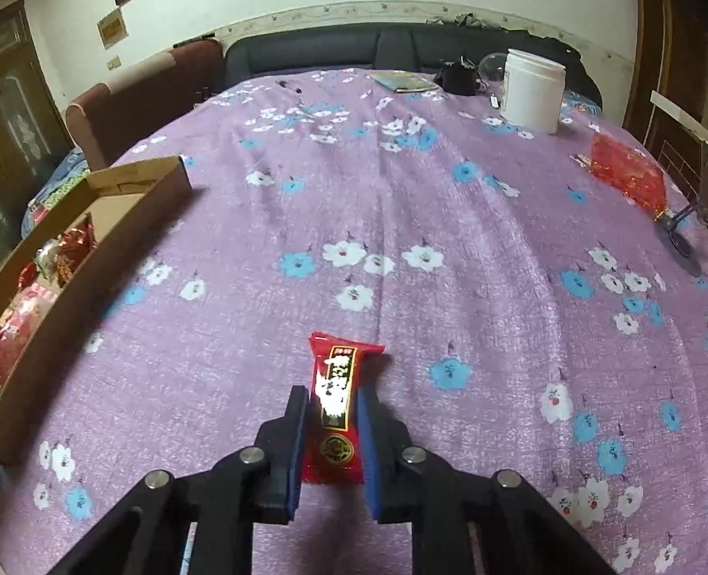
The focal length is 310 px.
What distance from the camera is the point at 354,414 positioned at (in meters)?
0.111

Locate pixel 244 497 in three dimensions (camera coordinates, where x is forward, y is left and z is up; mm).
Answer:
(58, 25, -49)

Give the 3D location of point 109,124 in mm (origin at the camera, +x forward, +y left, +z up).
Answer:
(889, 999, 729)

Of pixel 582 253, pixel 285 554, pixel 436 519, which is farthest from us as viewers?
pixel 582 253

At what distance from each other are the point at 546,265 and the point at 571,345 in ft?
0.197

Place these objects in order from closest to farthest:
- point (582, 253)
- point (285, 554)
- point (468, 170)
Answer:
point (285, 554) → point (582, 253) → point (468, 170)

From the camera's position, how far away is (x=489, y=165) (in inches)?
10.29

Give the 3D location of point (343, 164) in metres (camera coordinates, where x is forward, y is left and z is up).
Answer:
(0.267, 0.008, 0.110)

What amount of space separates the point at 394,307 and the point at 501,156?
0.223 metres

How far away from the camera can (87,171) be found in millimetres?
1438

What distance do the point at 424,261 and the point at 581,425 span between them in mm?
131

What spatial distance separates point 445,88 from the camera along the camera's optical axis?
0.434m

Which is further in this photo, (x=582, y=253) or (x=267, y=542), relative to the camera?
(x=582, y=253)

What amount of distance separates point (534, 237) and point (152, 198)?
301 millimetres

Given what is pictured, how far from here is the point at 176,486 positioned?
59mm

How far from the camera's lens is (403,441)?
0.085m

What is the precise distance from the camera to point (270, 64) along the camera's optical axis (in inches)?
48.45

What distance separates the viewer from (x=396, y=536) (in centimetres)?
9.4

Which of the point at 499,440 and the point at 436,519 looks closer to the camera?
the point at 436,519

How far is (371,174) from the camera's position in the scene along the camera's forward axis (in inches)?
9.97

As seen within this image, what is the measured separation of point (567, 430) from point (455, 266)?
4.46 inches

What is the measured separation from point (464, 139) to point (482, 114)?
12.0 cm
